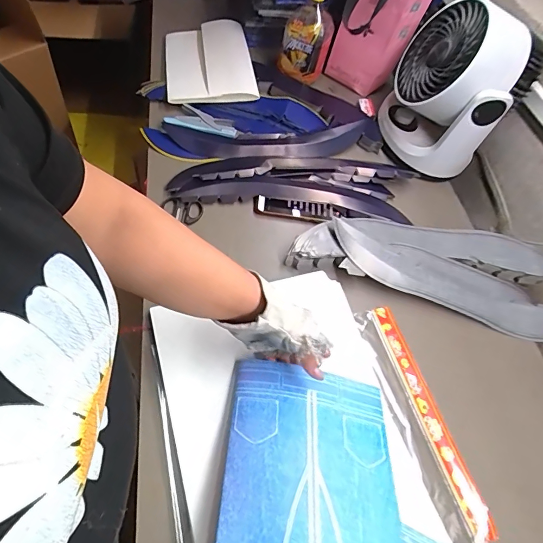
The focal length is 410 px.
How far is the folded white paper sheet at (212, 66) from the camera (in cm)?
95.2
